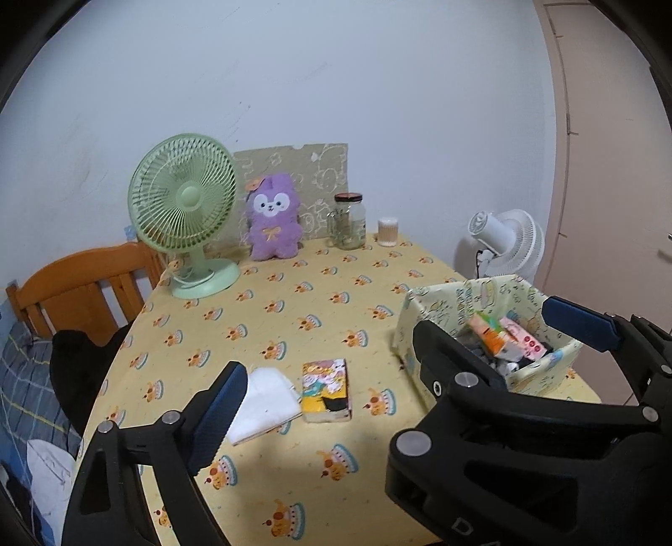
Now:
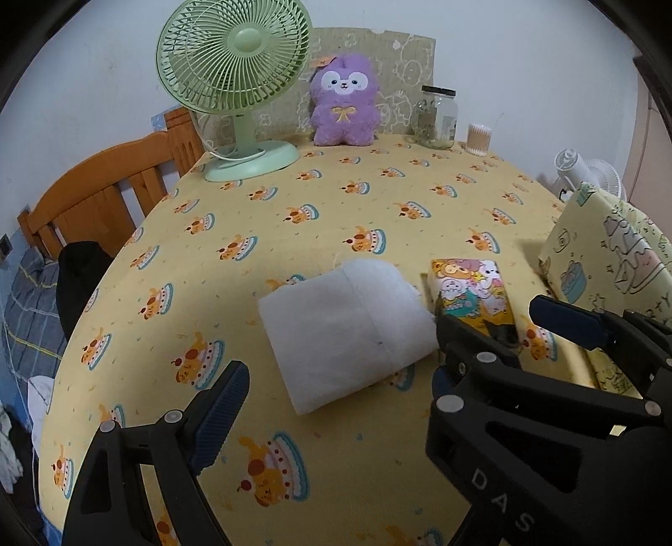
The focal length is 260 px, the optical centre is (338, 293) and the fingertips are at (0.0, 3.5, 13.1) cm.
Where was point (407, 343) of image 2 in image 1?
[279, 411]
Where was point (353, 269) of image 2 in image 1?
[255, 375]
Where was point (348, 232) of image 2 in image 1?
[264, 345]
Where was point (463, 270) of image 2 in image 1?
[319, 368]
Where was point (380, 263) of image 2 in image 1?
[270, 370]
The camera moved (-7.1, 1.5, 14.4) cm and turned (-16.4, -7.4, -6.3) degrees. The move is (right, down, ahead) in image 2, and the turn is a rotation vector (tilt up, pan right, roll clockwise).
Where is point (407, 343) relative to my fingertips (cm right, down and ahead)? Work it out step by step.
Match in image 1: (279, 411)
Lens distortion: too large to triangulate
Depth ≈ 13.0 cm
Right of the camera ≈ 3.6 cm
Down from the camera ≈ 2.6 cm
Offset = (right, down, depth) - fingertips = (3.6, 2.6, 13.0) - (0.0, 3.5, 13.1) = (3.6, -0.9, -0.1) cm
Between the fingers? maybe
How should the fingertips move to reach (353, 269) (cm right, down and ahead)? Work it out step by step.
Match in image 1: (255, 375)
Lens distortion: too large to triangulate
Depth ≈ 15.2 cm
Right of the camera = (x - centre x) · depth / focal length = (353 - 338) · 15.2 / 260 = 0.9 cm
Down from the camera = (y - centre y) · depth / focal length = (269 - 293) · 15.2 / 260 = -1.4 cm
Offset = (right, down, depth) - fingertips = (0.9, -1.4, 15.2) - (0.0, 3.5, 13.1) = (0.9, -4.9, 2.1) cm
Between the fingers? no
